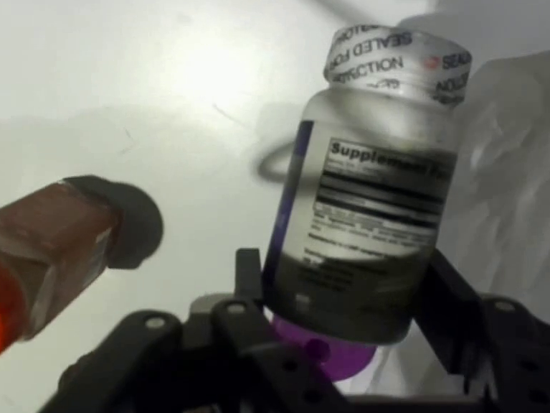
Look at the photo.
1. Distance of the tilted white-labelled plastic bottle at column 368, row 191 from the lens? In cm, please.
Looks like 13.8 cm.
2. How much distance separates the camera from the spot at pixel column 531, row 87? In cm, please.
It's roughly 19.9 cm from the lens.
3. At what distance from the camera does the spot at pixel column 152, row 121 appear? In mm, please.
That's 263 mm.
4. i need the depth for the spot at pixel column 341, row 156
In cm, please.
About 14.0 cm from the camera.
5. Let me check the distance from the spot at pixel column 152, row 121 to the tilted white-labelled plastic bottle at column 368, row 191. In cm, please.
Approximately 15.7 cm.
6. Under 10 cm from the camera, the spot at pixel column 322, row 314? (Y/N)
N
